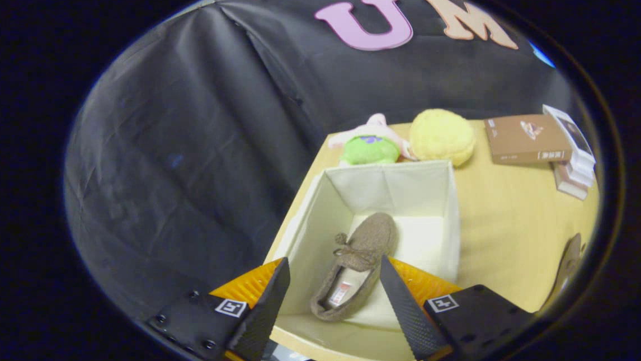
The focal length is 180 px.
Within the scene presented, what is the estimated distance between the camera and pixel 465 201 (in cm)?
29.1

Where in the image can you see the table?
(505, 234)

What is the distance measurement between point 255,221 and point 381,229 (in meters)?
0.608

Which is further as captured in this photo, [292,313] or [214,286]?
[214,286]

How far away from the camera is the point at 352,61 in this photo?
0.551 metres

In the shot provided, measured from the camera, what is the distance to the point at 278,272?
11.6 cm

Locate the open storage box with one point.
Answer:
(447, 206)

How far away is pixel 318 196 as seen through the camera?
0.941 ft

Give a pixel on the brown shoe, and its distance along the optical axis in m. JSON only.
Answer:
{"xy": [360, 257], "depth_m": 0.251}

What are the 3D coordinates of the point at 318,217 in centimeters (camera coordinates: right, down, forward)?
(-0.4, 6.6, 28.1)

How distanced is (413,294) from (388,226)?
21.5cm

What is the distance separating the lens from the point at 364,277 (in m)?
0.256

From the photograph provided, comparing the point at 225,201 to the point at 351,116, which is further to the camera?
the point at 351,116

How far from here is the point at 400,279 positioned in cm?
9.5

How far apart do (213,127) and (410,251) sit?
27.98 inches

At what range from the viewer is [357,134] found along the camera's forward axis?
1.459 ft

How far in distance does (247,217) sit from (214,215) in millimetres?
149

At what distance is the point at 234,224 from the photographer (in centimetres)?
66.6

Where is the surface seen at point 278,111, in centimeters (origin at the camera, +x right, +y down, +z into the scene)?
(-18.3, -33.9, 72.6)

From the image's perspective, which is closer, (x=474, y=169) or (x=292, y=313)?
(x=292, y=313)
